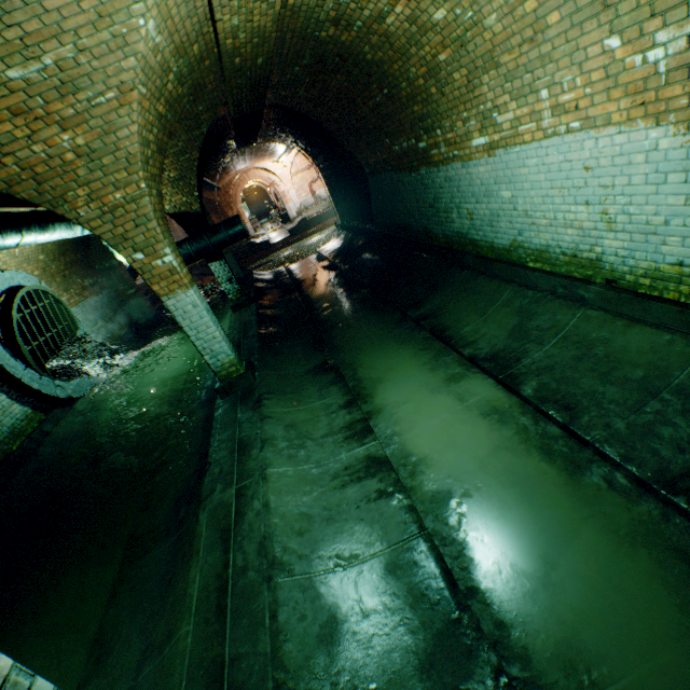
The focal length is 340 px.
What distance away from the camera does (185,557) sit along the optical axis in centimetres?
339

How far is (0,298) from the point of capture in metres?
7.73

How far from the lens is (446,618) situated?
7.90 feet

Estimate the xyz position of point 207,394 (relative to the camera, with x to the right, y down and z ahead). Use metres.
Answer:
(-2.68, 0.96, 6.73)

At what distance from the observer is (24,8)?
2.55 meters

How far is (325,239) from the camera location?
27.4 metres

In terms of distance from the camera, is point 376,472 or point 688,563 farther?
point 376,472

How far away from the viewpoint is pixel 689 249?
300cm

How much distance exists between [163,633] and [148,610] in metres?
0.51

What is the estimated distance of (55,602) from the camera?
4094 mm

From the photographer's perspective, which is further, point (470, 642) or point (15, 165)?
point (15, 165)

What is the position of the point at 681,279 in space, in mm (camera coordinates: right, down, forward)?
(3105, -601, 3180)

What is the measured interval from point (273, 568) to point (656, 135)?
15.6 feet

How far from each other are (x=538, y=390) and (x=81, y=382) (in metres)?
10.5

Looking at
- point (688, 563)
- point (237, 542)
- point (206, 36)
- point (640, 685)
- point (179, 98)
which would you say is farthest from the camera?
point (179, 98)

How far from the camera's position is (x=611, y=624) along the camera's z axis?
2.17 m

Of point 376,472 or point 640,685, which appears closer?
point 640,685

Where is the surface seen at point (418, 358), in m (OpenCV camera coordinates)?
(1.17, 0.21, 5.45)

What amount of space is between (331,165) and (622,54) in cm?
1046

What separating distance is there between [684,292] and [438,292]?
3767mm

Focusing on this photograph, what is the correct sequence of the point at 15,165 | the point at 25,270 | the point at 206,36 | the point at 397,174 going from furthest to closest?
the point at 25,270 → the point at 397,174 → the point at 206,36 → the point at 15,165

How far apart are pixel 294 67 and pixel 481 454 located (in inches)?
282

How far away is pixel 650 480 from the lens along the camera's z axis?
265cm
